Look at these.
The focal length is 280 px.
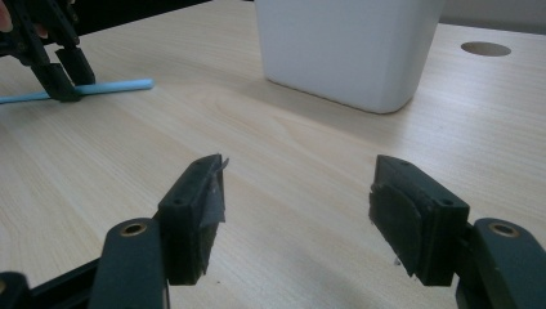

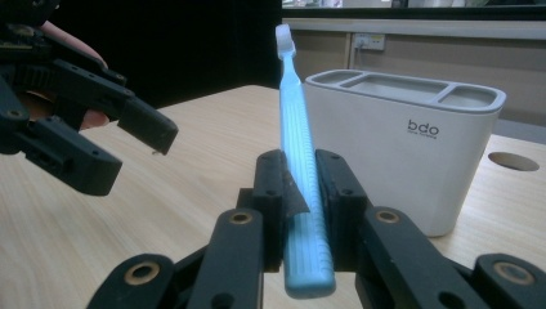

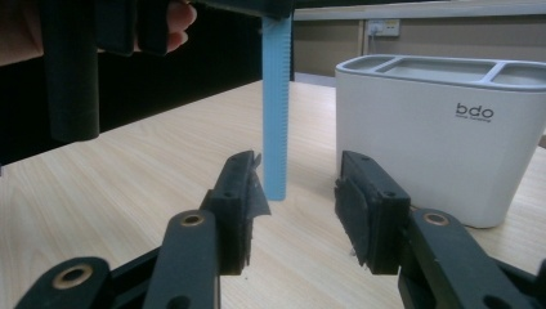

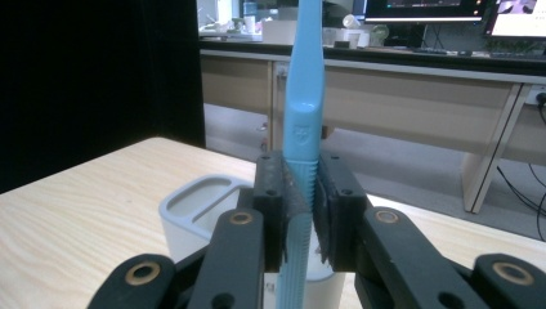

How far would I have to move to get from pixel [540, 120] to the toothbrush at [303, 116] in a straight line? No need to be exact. 150cm
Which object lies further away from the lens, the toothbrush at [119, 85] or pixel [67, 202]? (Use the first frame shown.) the toothbrush at [119, 85]
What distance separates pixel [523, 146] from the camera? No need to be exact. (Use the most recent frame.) 119cm
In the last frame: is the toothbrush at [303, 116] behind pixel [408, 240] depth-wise yes
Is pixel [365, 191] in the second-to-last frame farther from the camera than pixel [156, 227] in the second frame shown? no
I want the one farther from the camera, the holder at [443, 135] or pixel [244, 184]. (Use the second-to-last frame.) the holder at [443, 135]
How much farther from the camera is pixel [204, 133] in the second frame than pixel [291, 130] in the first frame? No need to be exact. 21cm
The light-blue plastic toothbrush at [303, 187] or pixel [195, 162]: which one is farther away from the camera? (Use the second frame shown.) pixel [195, 162]
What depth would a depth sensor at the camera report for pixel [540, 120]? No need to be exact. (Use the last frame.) 113cm
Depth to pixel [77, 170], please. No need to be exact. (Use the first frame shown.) 20cm
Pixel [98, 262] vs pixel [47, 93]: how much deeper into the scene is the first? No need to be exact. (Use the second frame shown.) 4cm
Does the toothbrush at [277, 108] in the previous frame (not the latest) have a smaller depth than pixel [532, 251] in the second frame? yes
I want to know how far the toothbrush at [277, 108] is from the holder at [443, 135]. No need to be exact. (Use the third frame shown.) 14cm
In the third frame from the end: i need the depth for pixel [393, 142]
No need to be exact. 21cm
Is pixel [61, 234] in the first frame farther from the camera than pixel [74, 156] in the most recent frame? no
